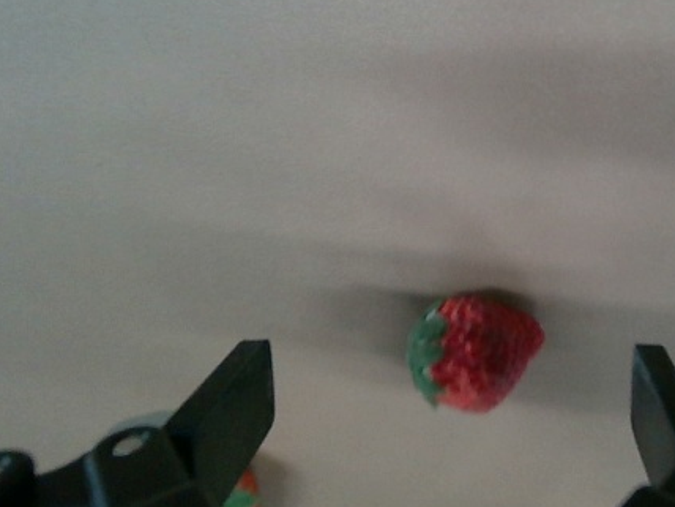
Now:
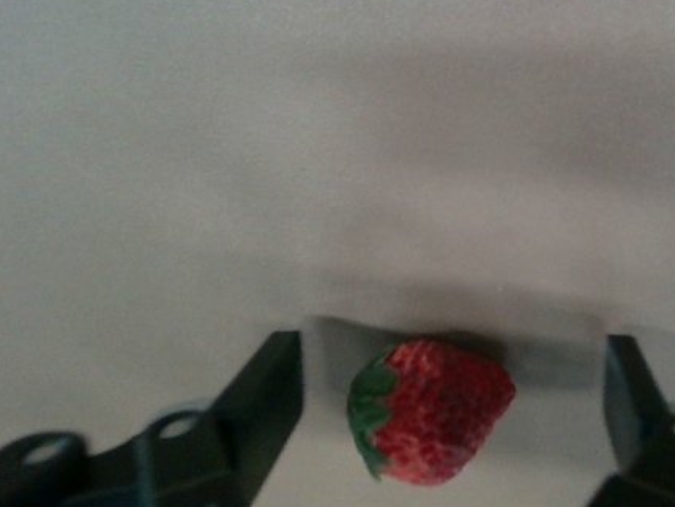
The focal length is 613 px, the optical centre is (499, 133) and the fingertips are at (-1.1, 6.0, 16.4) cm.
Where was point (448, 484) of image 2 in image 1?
[493, 412]
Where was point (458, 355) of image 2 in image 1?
[496, 305]
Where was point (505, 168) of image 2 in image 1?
[526, 148]
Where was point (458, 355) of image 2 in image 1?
[496, 305]
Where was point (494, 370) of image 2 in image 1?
[526, 318]
